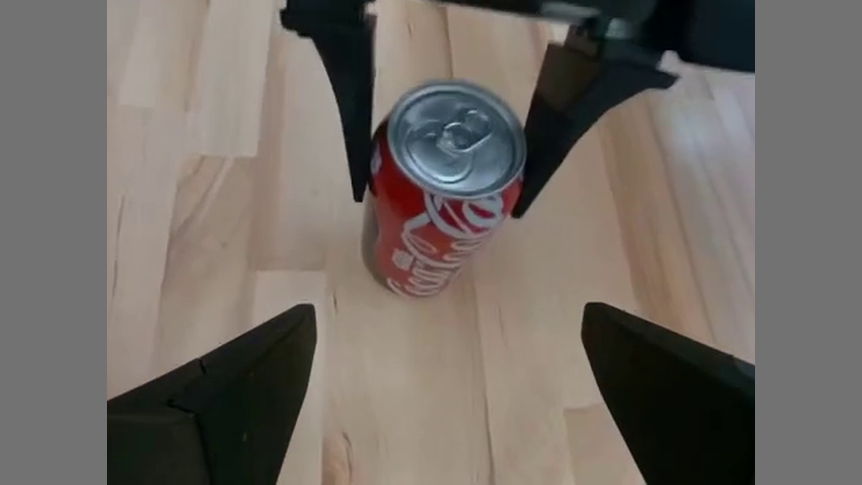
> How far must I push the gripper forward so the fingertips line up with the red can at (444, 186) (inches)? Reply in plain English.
Looking down the gripper's axis, the fingertips are behind the red can at (444, 186) by 2.4 inches.
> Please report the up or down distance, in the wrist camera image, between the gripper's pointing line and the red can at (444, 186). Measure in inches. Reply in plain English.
In end-effector coordinates, the vertical delta from the gripper's pointing axis to the red can at (444, 186) is 0.7 inches up.
